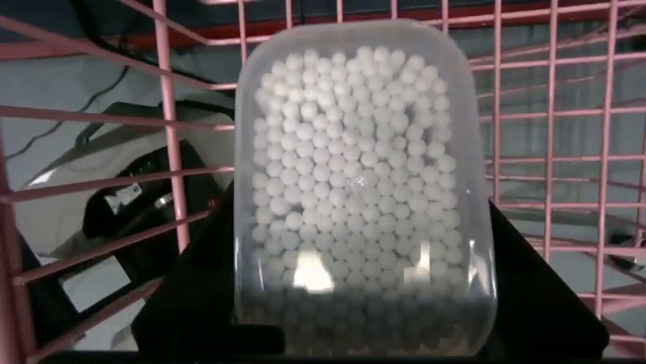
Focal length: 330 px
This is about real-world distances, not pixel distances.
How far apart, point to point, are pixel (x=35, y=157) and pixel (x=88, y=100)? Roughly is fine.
24 cm.

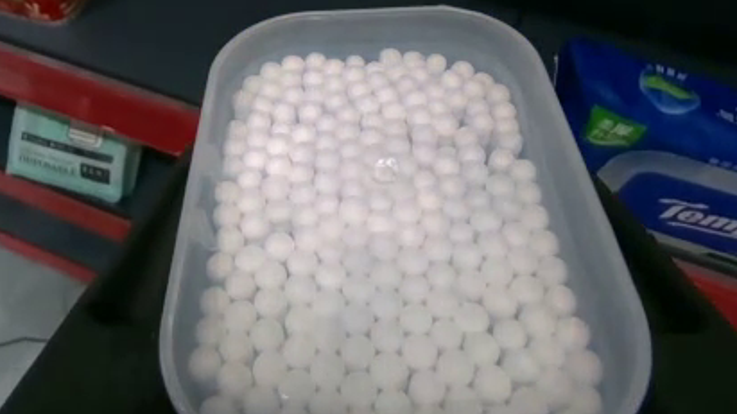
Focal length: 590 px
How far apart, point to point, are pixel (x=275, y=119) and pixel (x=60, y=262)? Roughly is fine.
125 cm.

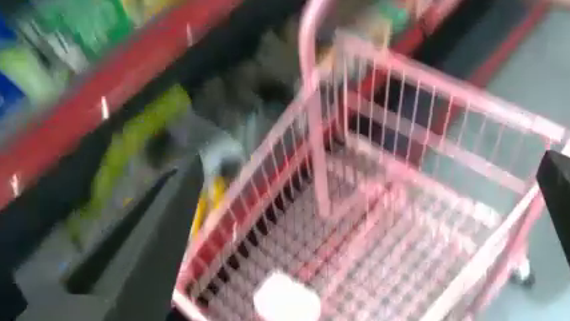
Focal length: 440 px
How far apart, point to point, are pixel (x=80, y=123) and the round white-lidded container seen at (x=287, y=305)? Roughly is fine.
35 cm.

